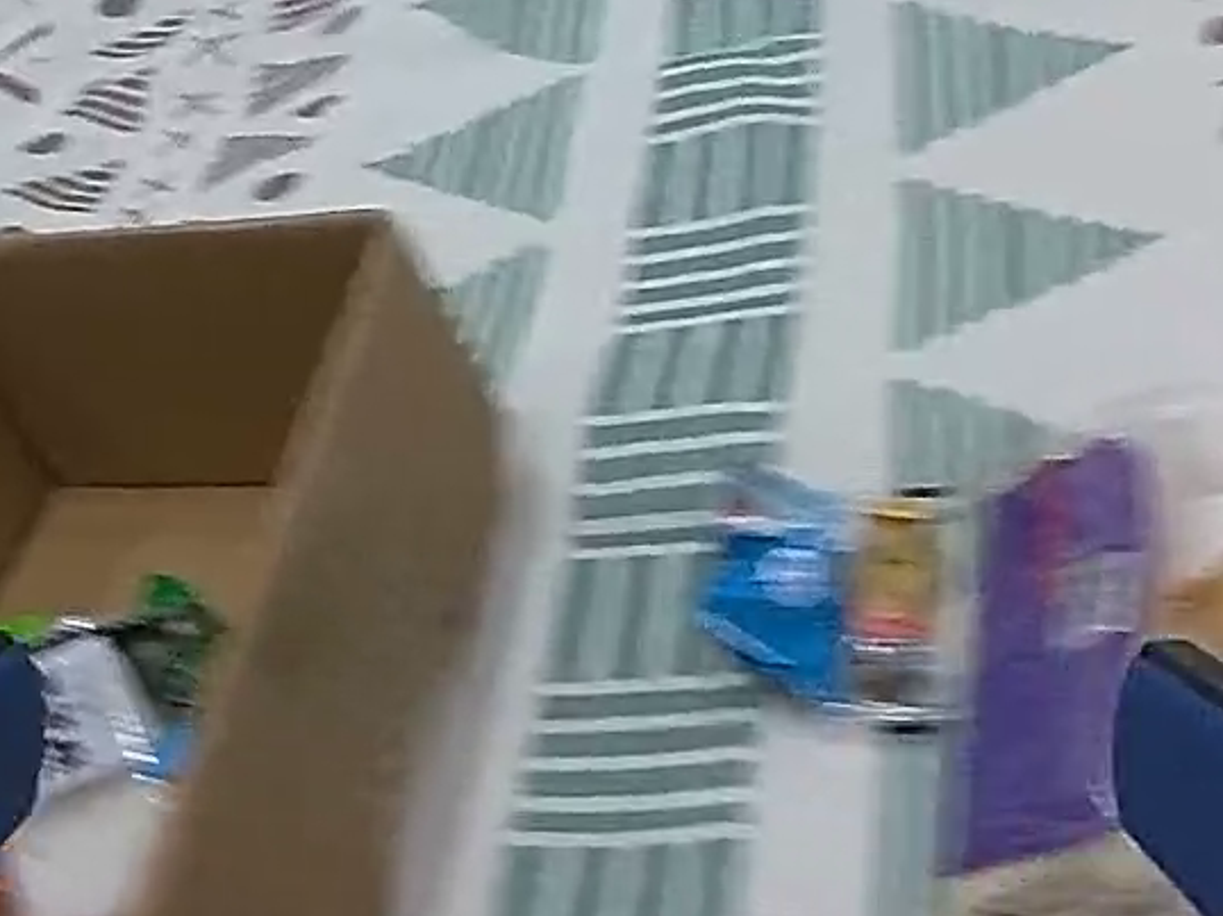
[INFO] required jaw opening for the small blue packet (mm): 33
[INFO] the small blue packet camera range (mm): 385
